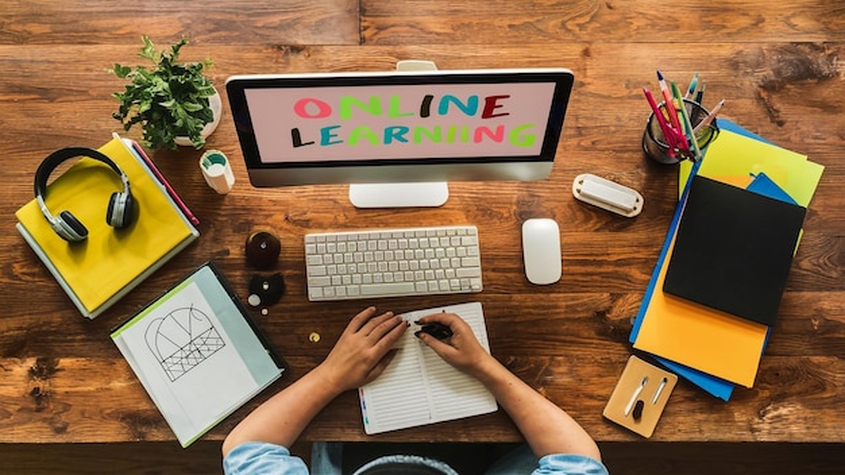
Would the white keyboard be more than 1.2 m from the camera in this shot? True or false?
true
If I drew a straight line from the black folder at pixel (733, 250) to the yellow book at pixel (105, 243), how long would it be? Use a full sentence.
The distance of the black folder at pixel (733, 250) from the yellow book at pixel (105, 243) is about 1.02 m.
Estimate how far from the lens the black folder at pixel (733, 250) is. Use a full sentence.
In camera coordinates, the black folder at pixel (733, 250) has a depth of 1.56 m.
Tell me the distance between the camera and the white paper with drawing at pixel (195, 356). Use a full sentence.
The range from the camera to the white paper with drawing at pixel (195, 356) is 1.52 m.
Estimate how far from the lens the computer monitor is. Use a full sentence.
The computer monitor is at a depth of 1.42 m.
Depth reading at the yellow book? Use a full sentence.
In this image, the depth of the yellow book is roughly 1.53 m.
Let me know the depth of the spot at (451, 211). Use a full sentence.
The camera is separated from the spot at (451, 211) by 1.61 m.
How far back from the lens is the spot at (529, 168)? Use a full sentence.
The scene depth at the spot at (529, 168) is 1.50 m.
